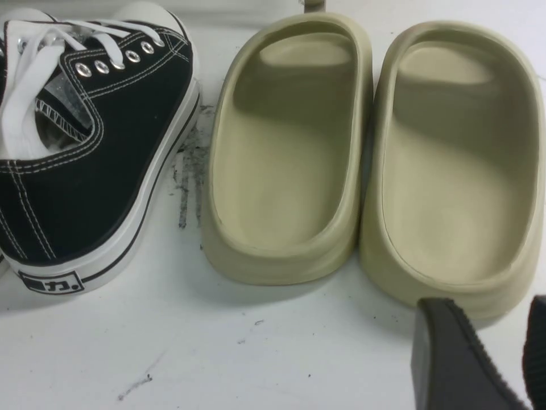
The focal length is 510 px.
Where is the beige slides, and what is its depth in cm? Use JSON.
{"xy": [379, 155], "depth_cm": 30.8}
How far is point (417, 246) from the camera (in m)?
0.299
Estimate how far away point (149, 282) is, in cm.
33.6
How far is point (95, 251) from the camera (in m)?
0.305
